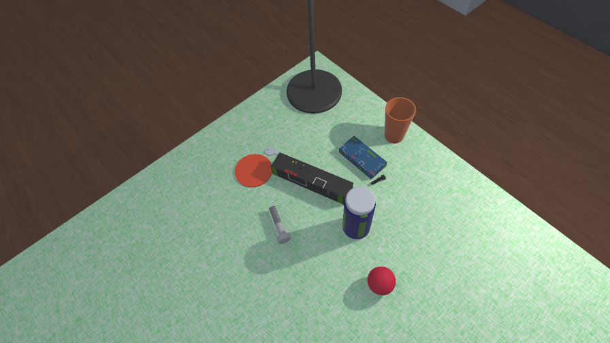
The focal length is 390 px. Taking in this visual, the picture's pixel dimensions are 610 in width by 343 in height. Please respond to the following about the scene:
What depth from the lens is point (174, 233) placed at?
894 mm

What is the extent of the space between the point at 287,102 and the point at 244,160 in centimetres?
21.5

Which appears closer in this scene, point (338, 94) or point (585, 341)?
point (585, 341)

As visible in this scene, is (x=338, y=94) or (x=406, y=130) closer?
(x=406, y=130)

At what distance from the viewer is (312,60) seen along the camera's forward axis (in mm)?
976

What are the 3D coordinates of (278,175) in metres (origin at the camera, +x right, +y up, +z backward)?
(-0.065, -0.009, -0.948)

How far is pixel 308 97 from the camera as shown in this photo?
1.051 metres

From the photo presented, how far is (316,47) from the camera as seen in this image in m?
2.453

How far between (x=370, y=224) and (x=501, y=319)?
31.2 cm

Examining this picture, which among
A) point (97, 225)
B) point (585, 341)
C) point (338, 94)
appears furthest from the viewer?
point (338, 94)

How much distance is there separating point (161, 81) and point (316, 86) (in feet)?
5.339

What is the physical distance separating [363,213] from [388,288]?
159 millimetres

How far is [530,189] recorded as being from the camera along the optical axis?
6.190 feet

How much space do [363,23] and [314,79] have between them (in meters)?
1.711

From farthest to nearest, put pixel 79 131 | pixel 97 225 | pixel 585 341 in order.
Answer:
pixel 79 131
pixel 97 225
pixel 585 341

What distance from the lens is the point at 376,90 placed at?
2.251m

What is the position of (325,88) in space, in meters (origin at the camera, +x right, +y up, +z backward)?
(0.055, 0.228, -1.064)

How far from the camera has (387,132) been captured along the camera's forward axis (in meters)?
0.959

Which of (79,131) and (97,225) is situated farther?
(79,131)

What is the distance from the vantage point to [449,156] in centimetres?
95.6

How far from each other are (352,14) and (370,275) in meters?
2.207

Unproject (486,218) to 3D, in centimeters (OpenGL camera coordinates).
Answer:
(40.5, -10.6, -87.0)

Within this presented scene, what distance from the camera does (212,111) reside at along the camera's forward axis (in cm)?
224.0
